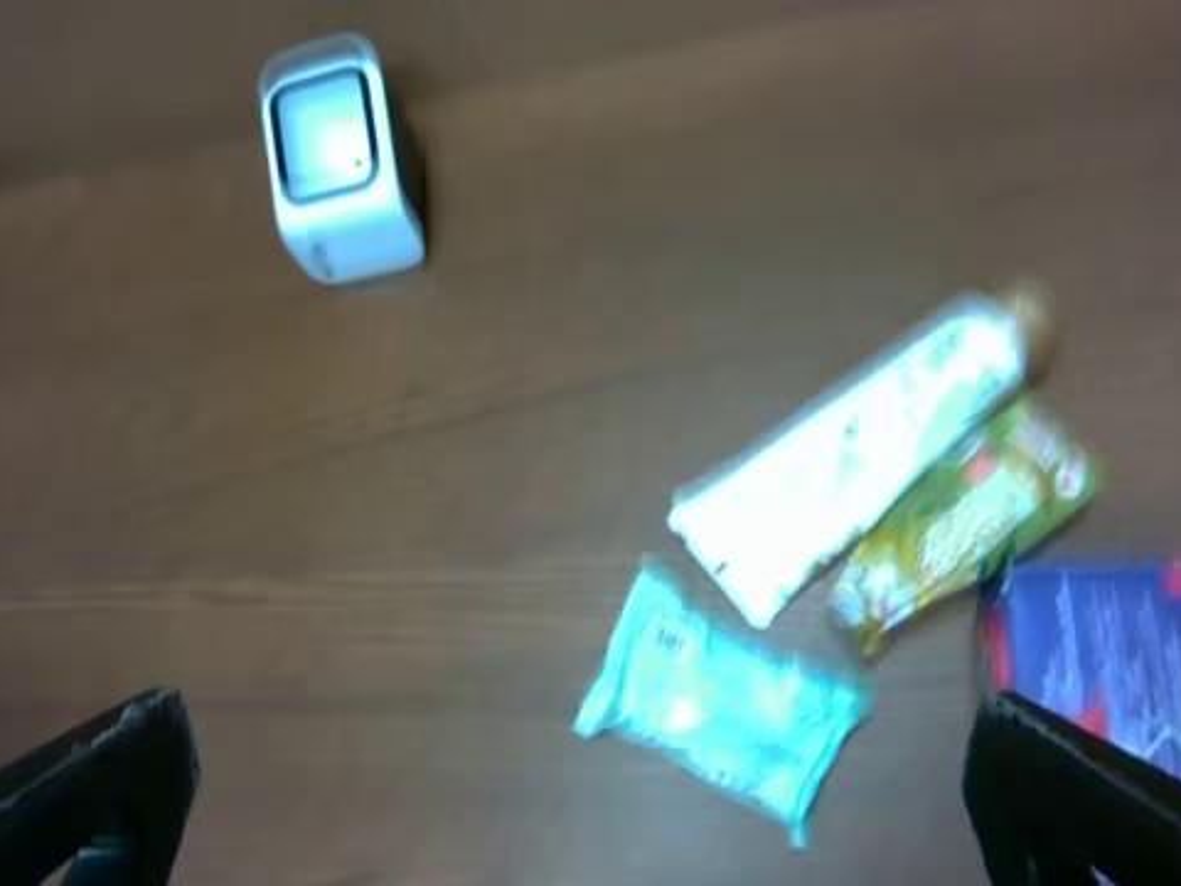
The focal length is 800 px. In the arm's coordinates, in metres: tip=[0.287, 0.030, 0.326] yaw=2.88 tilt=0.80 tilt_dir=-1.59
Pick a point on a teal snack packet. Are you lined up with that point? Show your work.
Teal snack packet: at (749, 714)
Where the gripper would land if it went straight down: (735, 726)
Gap right in the image ≈ 0.008 m
Gap up in the image ≈ 0.005 m
Image right, in the arm's axes = (cos(yaw), sin(yaw)) = (cos(2.88), sin(2.88)) = (-0.966, 0.259)
Image up, in the arm's axes = (-sin(yaw), cos(yaw)) = (-0.259, -0.966)
Move = gap right · image right + gap up · image up = 0.008 · (-0.966, 0.259) + 0.005 · (-0.259, -0.966) = (-0.009, -0.003) m
New position = tip + move = (0.287, 0.030) + (-0.009, -0.003) = (0.278, 0.027) m
Length of the move = √((-0.009)² + (-0.003)²) = 0.009 m
Lined up (within 0.02 m)? 0.009 < 0.02, so yes
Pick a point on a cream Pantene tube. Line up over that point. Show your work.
Cream Pantene tube: at (766, 518)
Where the gripper would land if it went straight down: (735, 726)
Gap right in the image ≈ 0.022 m
Gap up in the image ≈ 0.102 m
Image right, in the arm's axes = (cos(yaw), sin(yaw)) = (cos(2.88), sin(2.88)) = (-0.966, 0.259)
Image up, in the arm's axes = (-sin(yaw), cos(yaw)) = (-0.259, -0.966)
Move = gap right · image right + gap up · image up = 0.022 · (-0.966, 0.259) + 0.102 · (-0.259, -0.966) = (-0.048, -0.093) m
New position = tip + move = (0.287, 0.030) + (-0.048, -0.093) = (0.239, -0.063) m
Length of the move = √((-0.048)² + (-0.093)²) = 0.105 m
Lined up before the move (within 0.02 m)? 0.105 ≥ 0.02, so no
